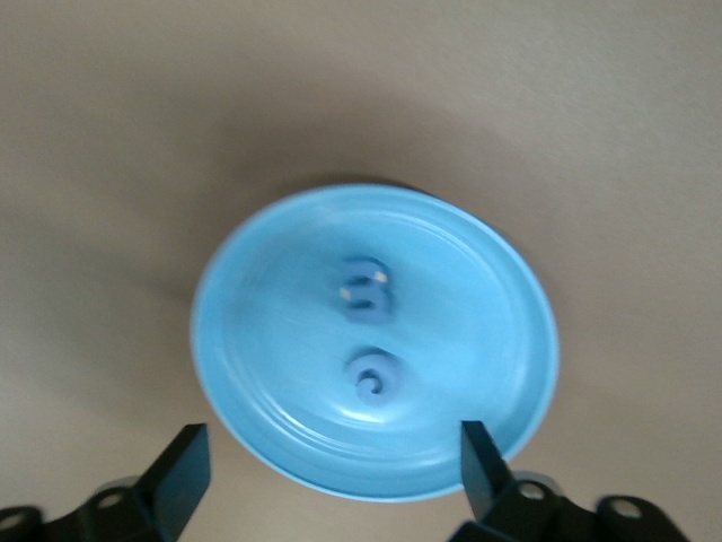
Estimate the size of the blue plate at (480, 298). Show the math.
Physical size ≈ 19.7 cm
Opposite edges: (192, 343), (557, 343)
Size in pixels = 557 − 192 = 365 px
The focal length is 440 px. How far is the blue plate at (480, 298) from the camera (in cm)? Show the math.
Distance from the camera = focal length × physical size / size in pixels = 440 × 19.7 / 365 = 23.7 cm
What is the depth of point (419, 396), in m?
0.265
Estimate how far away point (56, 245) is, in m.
0.260
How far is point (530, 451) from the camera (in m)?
0.275
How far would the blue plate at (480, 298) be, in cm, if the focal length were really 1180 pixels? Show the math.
Distance from the camera = focal length × physical size / size in pixels = 1180 × 19.7 / 365 = 63.7 cm
